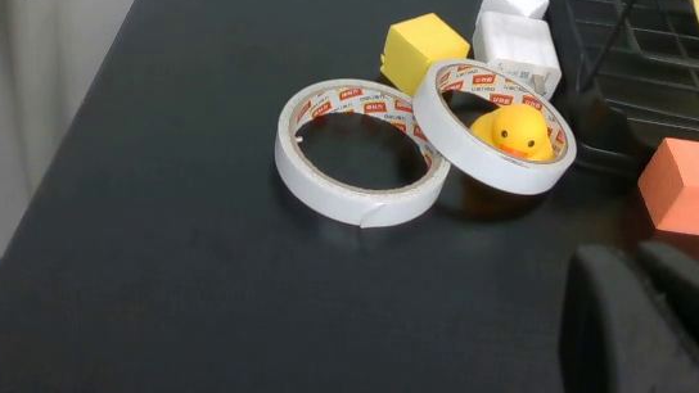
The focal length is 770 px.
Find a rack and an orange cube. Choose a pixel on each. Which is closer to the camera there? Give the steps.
Rack: pixel (646, 78), depth ~ 53.2 cm
Orange cube: pixel (690, 181), depth ~ 42.2 cm
Compare the depths: 42.2 < 53.2
Answer: orange cube
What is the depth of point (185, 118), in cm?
44.7
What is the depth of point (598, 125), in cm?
47.0
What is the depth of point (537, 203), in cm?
43.8
